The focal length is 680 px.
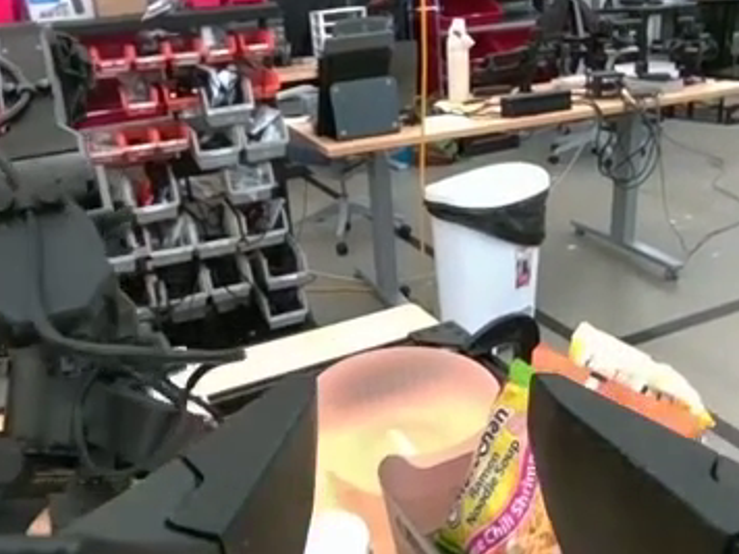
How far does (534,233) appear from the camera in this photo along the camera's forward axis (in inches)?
88.60

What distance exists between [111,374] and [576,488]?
34.4 centimetres

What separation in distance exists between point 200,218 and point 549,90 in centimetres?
141.0

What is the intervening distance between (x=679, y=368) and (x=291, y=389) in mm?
2405

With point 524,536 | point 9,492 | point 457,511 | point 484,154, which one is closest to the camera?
point 9,492

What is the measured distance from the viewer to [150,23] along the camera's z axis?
1939 mm

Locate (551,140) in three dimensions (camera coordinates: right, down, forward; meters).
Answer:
(1.294, -0.976, 4.811)

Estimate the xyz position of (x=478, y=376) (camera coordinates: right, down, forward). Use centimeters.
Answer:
(9.9, 9.1, 61.3)

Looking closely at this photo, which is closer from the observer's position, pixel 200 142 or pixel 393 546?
pixel 393 546

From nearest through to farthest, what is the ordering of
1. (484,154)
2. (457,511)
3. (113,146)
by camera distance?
(457,511), (113,146), (484,154)

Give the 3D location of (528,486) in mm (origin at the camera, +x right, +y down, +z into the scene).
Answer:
(104, 138, 440)

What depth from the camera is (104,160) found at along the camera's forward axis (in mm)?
2022

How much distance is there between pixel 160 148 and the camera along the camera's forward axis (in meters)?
2.06

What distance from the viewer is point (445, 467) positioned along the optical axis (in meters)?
0.50

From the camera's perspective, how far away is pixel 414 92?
2.37 m

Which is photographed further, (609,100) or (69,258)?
(609,100)

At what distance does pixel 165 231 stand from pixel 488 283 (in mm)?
1086

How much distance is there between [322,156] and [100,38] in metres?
0.77

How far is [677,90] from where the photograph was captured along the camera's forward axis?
2655mm

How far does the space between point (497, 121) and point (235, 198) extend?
964 mm

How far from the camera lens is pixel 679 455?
74 millimetres

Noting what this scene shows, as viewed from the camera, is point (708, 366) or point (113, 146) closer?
point (113, 146)

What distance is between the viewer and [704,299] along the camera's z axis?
2.68 m
